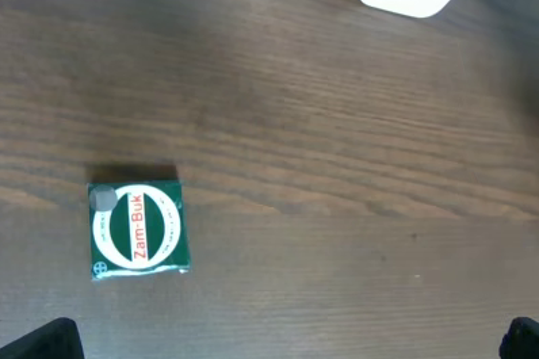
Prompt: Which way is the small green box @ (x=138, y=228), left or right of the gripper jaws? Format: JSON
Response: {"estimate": "left"}

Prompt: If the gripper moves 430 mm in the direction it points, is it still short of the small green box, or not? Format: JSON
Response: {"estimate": false}

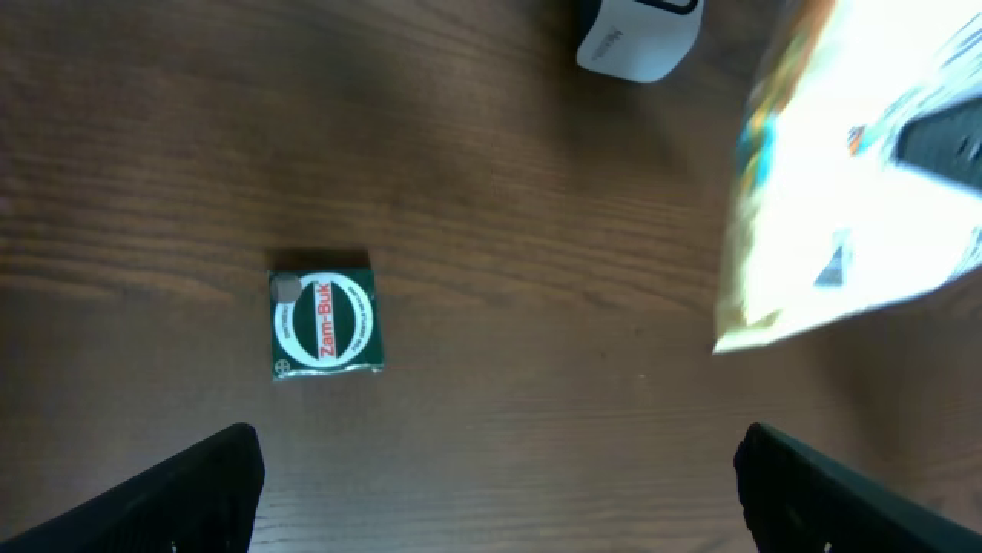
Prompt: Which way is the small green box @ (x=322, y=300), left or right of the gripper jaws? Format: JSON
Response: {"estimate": "left"}

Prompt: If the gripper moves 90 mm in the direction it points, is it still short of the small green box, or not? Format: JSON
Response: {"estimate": true}

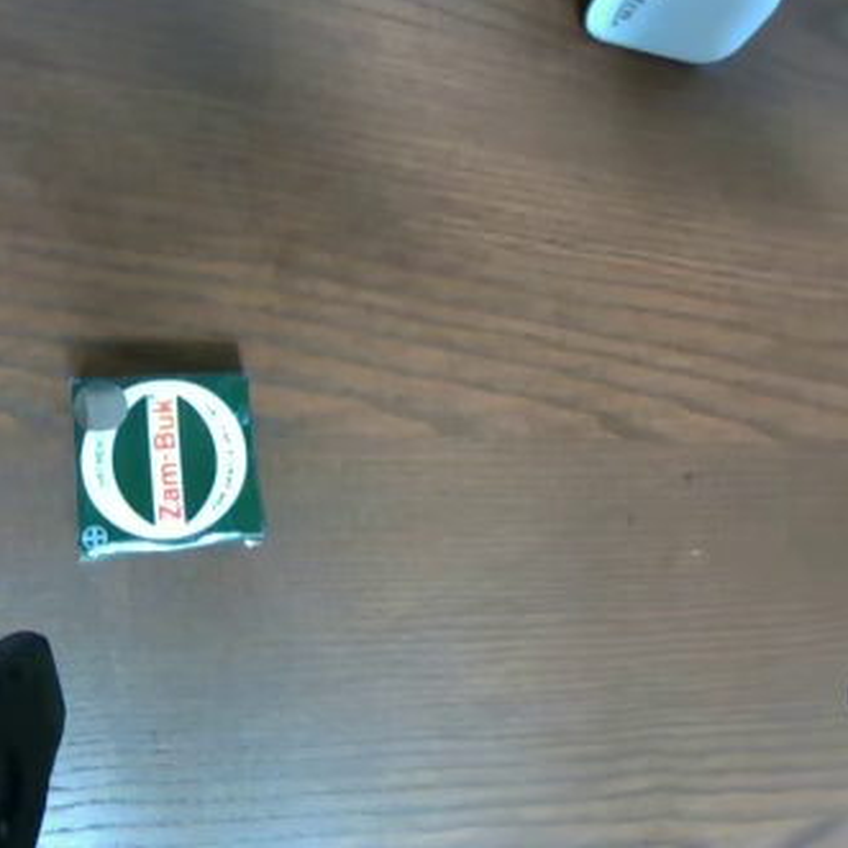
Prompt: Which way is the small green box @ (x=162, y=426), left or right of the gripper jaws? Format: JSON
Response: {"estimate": "left"}

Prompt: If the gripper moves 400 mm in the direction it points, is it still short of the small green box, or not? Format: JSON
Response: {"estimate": false}

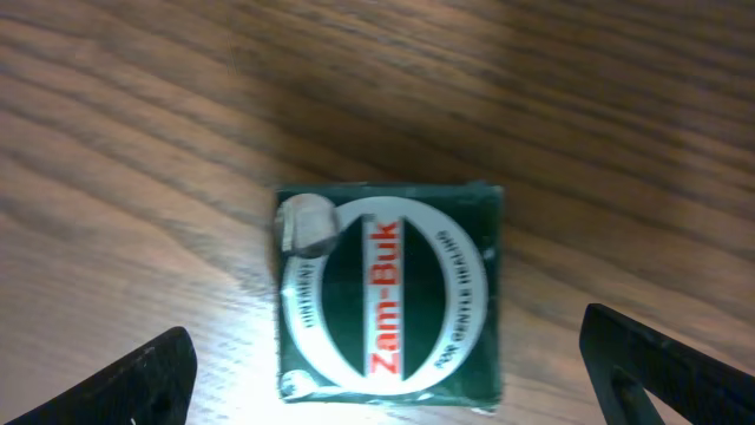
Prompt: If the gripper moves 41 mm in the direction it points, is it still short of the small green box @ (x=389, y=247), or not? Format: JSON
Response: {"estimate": false}

